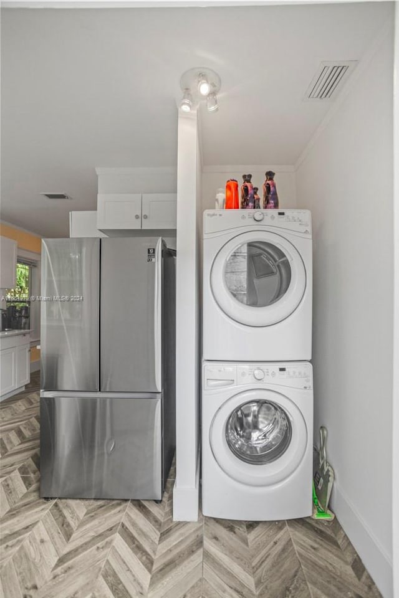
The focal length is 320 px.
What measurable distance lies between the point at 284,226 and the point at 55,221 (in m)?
4.18

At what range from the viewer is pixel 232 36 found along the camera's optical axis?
146cm

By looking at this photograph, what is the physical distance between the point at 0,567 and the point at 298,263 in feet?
6.98

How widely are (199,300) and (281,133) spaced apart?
1.41 m

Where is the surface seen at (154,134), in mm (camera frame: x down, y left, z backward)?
(-1213, 334, -2361)

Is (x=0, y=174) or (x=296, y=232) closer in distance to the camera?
(x=296, y=232)

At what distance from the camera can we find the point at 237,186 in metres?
2.05

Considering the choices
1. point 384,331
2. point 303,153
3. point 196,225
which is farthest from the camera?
point 303,153

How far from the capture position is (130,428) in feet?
6.51

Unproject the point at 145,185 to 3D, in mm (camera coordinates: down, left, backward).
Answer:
(-1068, 509, -3018)

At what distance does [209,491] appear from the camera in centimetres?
178

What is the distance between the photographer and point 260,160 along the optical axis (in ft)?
9.15

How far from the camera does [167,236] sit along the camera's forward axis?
312cm

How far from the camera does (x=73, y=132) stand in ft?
7.75

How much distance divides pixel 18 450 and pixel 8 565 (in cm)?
133

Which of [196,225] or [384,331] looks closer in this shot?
[384,331]

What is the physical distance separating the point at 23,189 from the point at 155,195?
5.51 ft

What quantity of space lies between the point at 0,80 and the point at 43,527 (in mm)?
2479

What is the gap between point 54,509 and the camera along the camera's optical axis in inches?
75.9

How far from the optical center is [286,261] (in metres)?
1.85

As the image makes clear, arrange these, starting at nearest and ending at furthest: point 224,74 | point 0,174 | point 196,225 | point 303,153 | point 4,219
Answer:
point 224,74
point 196,225
point 303,153
point 0,174
point 4,219

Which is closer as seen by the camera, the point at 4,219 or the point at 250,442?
the point at 250,442

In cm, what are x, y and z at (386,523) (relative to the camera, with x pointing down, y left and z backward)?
(94, -78, -134)
